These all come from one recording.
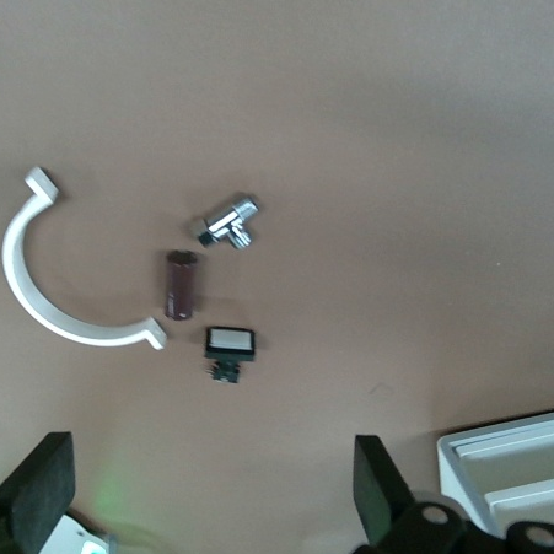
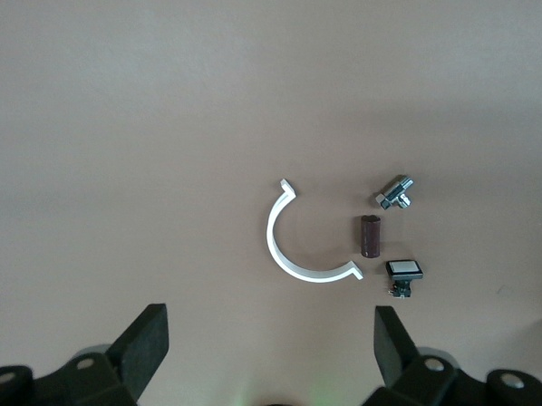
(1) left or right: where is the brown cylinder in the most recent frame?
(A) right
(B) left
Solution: (A) right
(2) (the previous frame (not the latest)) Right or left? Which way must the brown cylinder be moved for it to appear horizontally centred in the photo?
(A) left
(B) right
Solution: (B) right
